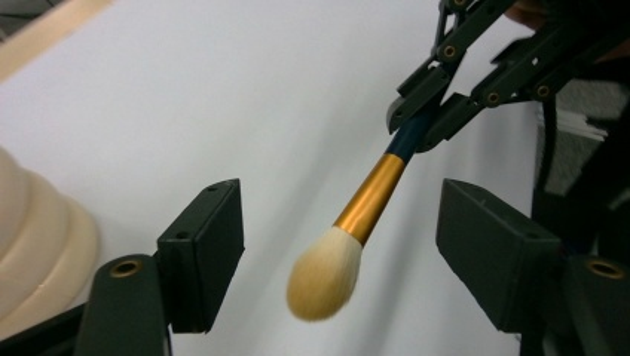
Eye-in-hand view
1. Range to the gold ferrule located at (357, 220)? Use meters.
0.130 m
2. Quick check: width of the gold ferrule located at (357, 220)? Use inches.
0.5 in
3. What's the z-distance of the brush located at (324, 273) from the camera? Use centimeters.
11.7 cm
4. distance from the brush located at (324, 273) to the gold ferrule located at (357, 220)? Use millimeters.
26 mm
